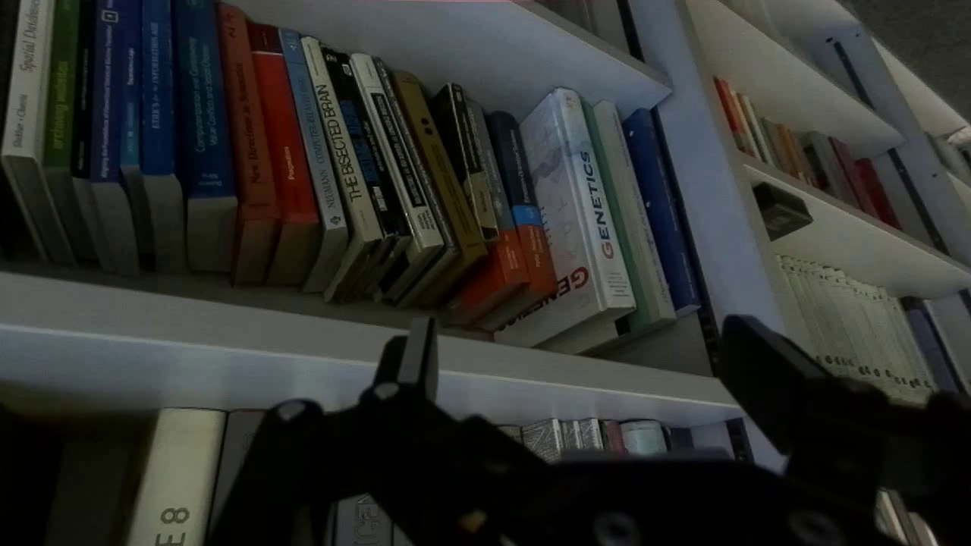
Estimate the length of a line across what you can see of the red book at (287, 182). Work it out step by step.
Real span ≈ 26.5 cm
Edge pixels: (277, 29), (295, 285)
Span in the image = √((295 − 277)² + (285 − 29)²) = 257 px
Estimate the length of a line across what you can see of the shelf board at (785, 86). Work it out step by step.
Real span ≈ 14.4 cm
Edge pixels: (765, 116), (803, 60)
Span in the image = √((803 − 765)² + (116 − 60)²) = 68 px
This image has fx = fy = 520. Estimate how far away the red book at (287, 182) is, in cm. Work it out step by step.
Distance from the camera = focal length × real span ÷ span in the image = 520 × 26.5 ÷ 257 = 53.6 cm
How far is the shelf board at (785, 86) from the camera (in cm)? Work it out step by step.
Distance from the camera = focal length × real span ÷ span in the image = 520 × 14.4 ÷ 68 = 110.1 cm
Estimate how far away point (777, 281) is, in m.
0.521
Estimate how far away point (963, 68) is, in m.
1.321
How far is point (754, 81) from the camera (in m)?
1.120
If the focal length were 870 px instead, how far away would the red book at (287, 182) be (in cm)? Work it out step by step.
Distance from the camera = focal length × real span ÷ span in the image = 870 × 26.5 ÷ 257 = 89.7 cm
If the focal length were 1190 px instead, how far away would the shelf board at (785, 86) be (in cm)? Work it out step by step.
Distance from the camera = focal length × real span ÷ span in the image = 1190 × 14.4 ÷ 68 = 252.0 cm
